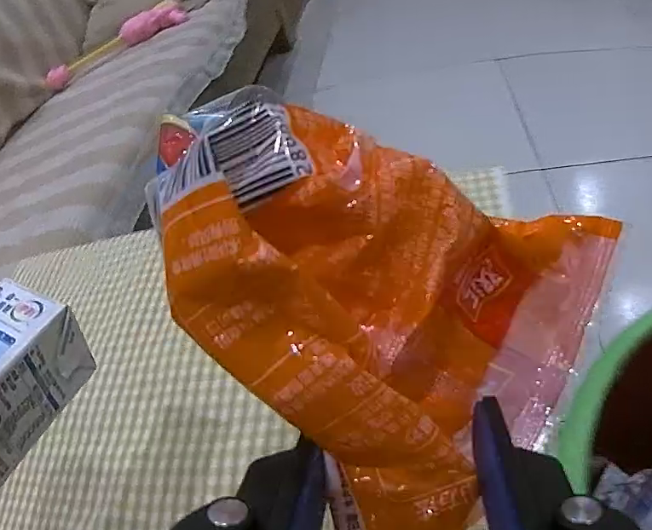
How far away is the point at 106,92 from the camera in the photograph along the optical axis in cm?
112.3

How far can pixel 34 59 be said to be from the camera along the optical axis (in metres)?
1.29

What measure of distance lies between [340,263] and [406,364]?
0.02m

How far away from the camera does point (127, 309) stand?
44.1 centimetres

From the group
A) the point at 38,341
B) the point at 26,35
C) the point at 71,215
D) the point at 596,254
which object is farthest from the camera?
the point at 26,35

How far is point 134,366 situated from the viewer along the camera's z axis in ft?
1.28

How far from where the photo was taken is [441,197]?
0.376 ft

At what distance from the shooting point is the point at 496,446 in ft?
0.30

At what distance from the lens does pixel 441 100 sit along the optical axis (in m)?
1.41

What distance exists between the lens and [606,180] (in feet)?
3.30

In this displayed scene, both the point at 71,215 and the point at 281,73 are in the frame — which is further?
the point at 281,73

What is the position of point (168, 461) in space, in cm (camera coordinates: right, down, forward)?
(-10.8, 12.8, 32.2)

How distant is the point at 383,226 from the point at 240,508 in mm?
61

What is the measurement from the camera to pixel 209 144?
0.11 meters

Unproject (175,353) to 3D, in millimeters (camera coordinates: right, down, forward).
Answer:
(-117, 66, 388)

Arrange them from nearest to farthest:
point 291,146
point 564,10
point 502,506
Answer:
point 502,506
point 291,146
point 564,10

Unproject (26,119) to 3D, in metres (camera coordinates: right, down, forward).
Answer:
(-0.856, -0.406, 1.269)

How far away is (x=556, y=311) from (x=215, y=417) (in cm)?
26.8

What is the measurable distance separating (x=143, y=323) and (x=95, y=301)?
0.08 meters

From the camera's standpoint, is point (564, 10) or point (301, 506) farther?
point (564, 10)

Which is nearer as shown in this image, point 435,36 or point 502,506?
point 502,506

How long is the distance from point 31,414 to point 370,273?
0.15 metres

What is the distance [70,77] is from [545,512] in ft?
5.34
